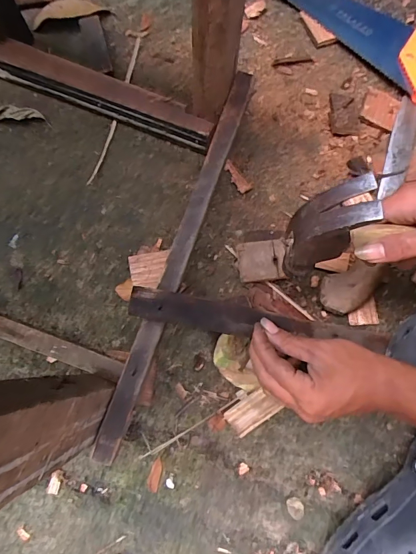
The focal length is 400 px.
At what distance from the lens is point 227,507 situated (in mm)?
437

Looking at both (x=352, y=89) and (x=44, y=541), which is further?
(x=352, y=89)

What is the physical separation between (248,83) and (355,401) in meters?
0.374

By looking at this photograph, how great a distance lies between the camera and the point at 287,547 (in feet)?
1.408

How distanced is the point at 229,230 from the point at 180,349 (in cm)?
16.3

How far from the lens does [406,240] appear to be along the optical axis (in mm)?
309

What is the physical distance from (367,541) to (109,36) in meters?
0.707

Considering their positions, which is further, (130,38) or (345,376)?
(130,38)

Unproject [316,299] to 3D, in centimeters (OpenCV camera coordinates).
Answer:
(13.4, 2.8, 49.1)

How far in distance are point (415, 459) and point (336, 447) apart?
8.2cm

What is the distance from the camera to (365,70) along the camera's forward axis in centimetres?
56.8

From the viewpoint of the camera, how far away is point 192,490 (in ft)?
1.439

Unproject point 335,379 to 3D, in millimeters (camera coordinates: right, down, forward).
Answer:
(109, 88, 338)

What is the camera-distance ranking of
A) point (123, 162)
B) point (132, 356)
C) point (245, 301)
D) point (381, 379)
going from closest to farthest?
1. point (381, 379)
2. point (132, 356)
3. point (245, 301)
4. point (123, 162)

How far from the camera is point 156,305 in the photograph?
15.18 inches

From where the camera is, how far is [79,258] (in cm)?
50.9

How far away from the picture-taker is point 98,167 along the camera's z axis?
1.741ft

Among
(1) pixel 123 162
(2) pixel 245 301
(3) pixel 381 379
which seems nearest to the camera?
(3) pixel 381 379

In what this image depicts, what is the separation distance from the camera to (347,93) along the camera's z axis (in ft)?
1.836

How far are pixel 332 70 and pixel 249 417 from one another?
492 mm

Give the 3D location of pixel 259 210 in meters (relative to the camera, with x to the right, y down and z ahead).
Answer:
(0.067, -0.088, 0.519)

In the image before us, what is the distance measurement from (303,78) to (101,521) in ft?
2.051
